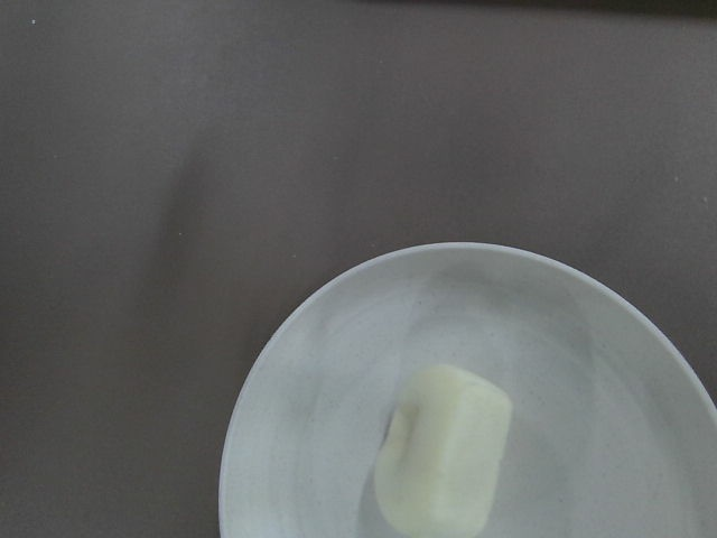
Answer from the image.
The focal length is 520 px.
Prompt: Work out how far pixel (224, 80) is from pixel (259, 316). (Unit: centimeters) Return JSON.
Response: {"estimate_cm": 16.2}

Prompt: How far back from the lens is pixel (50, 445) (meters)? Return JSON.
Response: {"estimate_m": 0.298}

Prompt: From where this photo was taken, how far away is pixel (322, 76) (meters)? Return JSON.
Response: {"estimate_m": 0.310}

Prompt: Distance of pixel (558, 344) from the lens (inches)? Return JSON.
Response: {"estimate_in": 8.5}

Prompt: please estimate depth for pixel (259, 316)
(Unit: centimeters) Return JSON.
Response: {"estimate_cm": 27.8}

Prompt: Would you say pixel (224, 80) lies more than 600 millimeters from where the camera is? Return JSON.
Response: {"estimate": false}

